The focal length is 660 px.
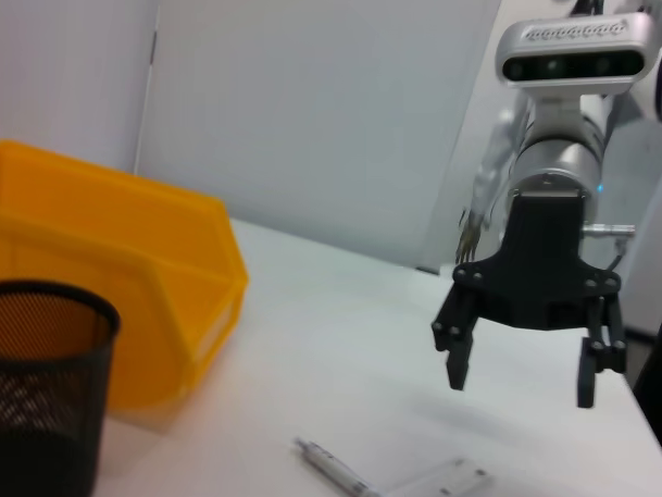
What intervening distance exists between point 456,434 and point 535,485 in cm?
6.6

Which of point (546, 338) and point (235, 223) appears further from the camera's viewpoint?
point (235, 223)

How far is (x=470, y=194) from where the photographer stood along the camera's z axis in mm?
2644

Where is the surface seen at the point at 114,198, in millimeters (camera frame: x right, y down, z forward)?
(-169, -39, 520)

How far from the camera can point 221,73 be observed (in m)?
0.85

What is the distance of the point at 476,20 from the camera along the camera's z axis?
77.9 centimetres

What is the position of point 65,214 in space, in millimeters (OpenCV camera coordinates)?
(-211, -27, 529)

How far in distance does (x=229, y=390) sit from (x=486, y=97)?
2.25 m

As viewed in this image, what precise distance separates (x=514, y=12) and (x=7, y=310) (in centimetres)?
238.8

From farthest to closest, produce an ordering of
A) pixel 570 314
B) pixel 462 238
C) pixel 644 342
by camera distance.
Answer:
pixel 644 342 → pixel 462 238 → pixel 570 314

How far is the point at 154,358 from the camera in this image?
1.354 feet

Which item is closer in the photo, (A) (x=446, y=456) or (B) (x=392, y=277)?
(A) (x=446, y=456)

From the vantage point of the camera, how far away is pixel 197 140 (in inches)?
34.48

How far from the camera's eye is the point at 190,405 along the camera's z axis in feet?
1.52

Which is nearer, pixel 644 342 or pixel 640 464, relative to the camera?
pixel 640 464

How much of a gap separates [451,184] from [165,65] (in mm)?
1932

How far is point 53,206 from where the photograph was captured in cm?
52.9

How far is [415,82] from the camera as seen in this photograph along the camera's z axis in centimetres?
81.0

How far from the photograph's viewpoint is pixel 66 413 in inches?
12.52

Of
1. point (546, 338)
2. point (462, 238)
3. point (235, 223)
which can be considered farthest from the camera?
point (462, 238)

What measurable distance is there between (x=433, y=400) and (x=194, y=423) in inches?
8.07

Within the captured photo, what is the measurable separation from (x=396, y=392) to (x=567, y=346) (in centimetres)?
27.1

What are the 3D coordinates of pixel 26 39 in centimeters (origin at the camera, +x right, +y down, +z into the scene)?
(-26.3, -18.1, 57.8)
